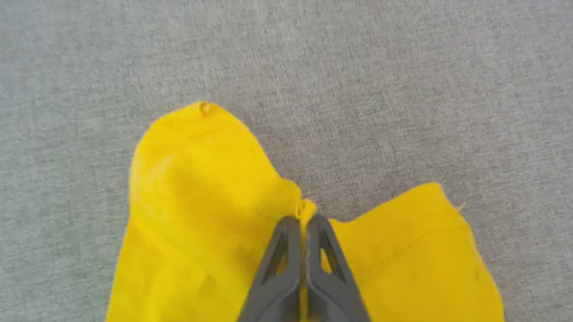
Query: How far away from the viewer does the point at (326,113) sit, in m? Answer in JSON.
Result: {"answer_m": 0.142}
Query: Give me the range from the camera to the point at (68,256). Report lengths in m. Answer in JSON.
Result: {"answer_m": 0.135}
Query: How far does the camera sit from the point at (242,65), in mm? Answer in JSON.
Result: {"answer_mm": 149}
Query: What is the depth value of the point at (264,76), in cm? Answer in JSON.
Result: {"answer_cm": 14.7}
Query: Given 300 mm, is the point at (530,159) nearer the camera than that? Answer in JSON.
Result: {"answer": true}
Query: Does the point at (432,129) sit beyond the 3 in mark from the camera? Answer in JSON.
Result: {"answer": true}
